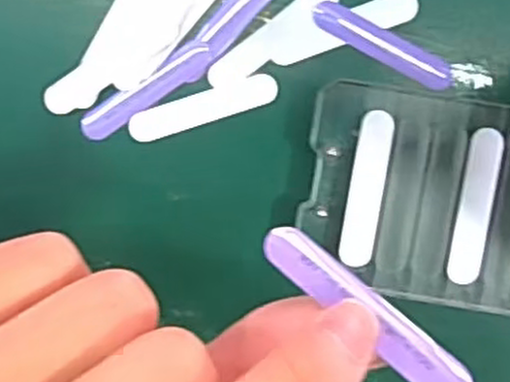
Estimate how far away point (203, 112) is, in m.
0.25
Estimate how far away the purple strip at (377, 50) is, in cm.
25.0
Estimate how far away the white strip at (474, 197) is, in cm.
24.3
